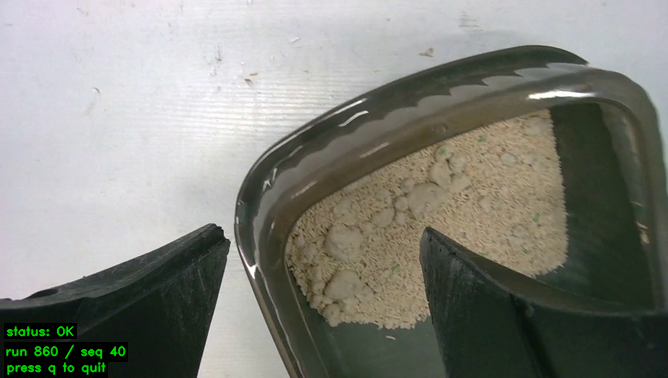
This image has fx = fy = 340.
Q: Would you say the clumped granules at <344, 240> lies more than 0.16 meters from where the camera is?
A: yes
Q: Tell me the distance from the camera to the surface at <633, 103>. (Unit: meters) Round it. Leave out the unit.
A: 0.16
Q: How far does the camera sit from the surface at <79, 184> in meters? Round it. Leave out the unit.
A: 0.27
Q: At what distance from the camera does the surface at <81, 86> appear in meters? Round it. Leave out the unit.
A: 0.26
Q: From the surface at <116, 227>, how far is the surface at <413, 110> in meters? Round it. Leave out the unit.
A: 0.25
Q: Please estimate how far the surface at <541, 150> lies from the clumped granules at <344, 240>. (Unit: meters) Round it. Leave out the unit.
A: 0.16
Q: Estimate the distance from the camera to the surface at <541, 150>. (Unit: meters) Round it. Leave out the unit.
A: 0.26
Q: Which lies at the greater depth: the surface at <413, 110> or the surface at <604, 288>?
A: surface at <604, 288>
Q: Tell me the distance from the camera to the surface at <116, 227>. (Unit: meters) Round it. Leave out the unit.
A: 0.28
